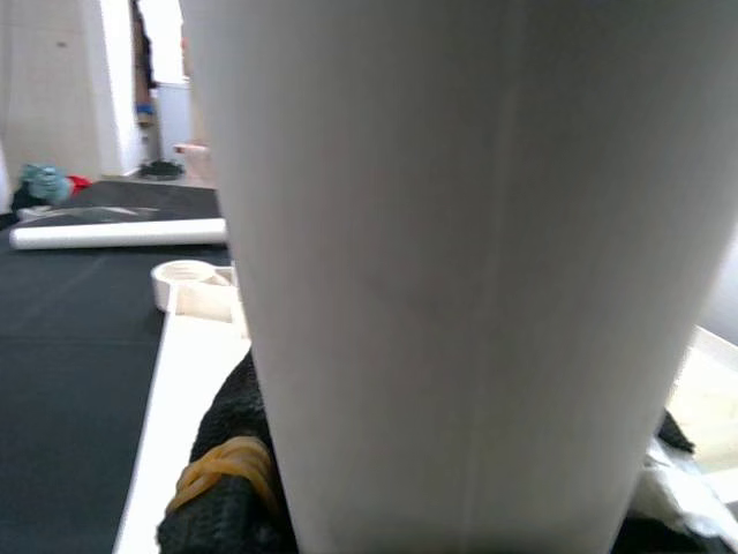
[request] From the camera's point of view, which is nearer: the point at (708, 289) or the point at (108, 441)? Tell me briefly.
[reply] The point at (708, 289).
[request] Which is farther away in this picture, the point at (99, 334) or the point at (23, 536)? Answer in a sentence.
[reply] That's the point at (99, 334).
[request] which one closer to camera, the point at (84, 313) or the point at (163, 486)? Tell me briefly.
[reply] The point at (163, 486), I think.
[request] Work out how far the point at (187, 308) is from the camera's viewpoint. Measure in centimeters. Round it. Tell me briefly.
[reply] Maybe 41 centimeters.
